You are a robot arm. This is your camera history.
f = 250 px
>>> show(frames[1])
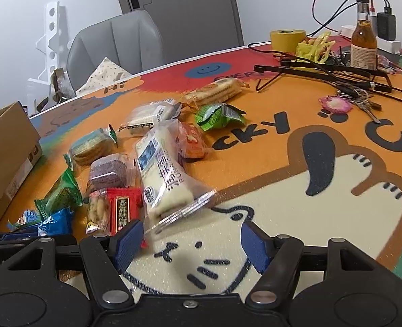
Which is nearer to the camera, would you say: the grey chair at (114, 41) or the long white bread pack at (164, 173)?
Should be the long white bread pack.

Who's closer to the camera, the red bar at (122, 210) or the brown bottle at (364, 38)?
The red bar.

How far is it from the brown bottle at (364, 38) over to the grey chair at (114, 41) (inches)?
approx 41.7 inches

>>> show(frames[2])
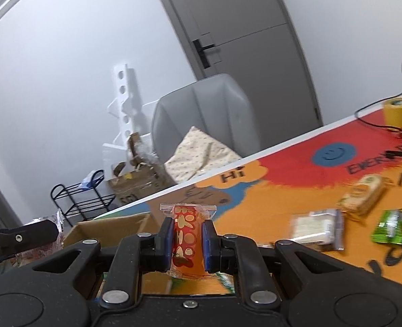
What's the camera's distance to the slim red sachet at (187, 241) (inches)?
4.9 inches.

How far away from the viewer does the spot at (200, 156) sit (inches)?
Roughly 43.7 inches.

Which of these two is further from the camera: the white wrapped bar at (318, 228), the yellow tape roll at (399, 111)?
The yellow tape roll is further.

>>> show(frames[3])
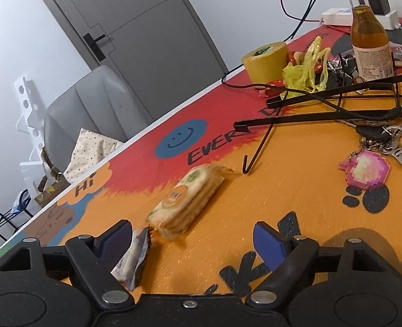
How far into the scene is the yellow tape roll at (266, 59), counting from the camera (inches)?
Somewhere near 13.9 inches.

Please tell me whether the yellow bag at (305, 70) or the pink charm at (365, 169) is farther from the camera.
That's the yellow bag.

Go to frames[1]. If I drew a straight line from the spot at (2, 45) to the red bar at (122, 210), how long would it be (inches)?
91.8 inches or so.

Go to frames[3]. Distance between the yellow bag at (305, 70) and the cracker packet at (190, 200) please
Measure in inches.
That's roughly 8.5 inches.

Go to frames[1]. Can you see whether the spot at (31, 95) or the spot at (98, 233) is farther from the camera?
The spot at (31, 95) is the farther one.

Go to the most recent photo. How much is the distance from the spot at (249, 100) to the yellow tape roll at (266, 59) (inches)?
Looks like 2.8 inches.

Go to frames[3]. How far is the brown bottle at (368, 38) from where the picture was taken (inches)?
That's 8.7 inches.

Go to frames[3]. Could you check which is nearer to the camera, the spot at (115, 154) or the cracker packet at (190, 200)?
Looks like the cracker packet at (190, 200).

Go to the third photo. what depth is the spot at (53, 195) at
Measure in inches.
Close to 64.9 inches.

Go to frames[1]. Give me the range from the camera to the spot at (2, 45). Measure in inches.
Looks like 58.7 inches.

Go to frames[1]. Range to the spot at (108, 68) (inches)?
Its depth is about 40.9 inches.

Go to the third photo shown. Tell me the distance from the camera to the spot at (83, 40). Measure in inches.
Approximately 61.1 inches.

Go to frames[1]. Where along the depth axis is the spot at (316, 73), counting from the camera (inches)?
14.2 inches.

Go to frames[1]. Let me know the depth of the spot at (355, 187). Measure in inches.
About 7.6 inches from the camera.

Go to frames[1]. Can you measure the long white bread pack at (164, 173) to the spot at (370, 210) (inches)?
Somewhere around 6.9 inches.

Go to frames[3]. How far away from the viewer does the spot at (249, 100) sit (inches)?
The spot at (249, 100) sits about 15.1 inches away.

